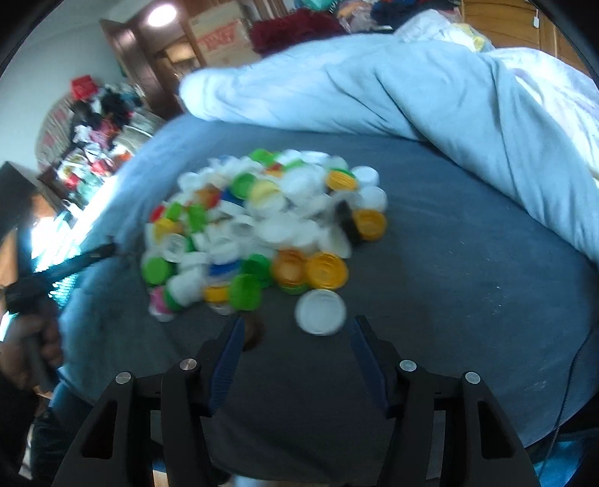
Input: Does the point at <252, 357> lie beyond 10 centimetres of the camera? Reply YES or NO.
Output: YES
